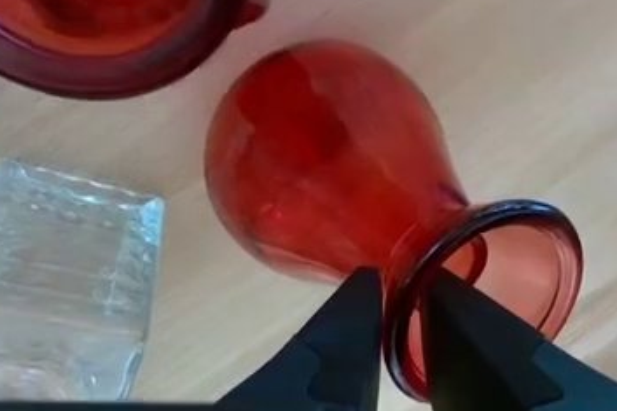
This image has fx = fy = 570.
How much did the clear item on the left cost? The photo doesn't show its price, so I can't tell.
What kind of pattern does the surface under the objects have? Light wood grain
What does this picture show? Dark gripper fingers are at the flared rim of a translucent red vase lying on a pale wooden surface, with part of another red glass-like object and a clear object nearby.
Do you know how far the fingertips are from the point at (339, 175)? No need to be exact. 3 cm
